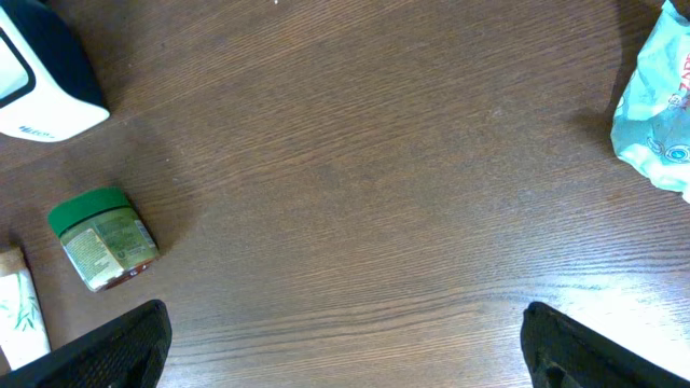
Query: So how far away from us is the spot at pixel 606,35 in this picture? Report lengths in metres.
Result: 0.264 metres
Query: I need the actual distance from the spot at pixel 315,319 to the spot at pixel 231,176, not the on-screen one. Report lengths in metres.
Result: 0.163 metres
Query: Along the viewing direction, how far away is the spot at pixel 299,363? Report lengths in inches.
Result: 13.9 inches
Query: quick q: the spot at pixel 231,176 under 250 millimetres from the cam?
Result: no
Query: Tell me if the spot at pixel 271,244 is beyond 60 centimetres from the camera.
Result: no
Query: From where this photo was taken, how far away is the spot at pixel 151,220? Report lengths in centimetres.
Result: 36.9 centimetres
